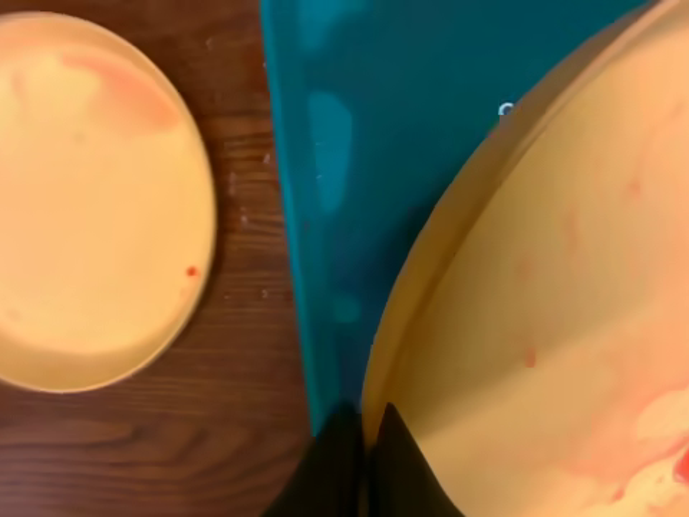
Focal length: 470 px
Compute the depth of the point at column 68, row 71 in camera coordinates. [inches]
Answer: About 9.1 inches.
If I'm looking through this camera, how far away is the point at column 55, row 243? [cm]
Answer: About 25.1 centimeters.
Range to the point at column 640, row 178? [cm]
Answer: About 9.8 centimeters.
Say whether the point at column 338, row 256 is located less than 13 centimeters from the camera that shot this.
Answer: No.
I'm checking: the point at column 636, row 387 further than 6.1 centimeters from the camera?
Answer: Yes.
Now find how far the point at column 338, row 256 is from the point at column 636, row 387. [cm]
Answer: About 13.7 centimeters.
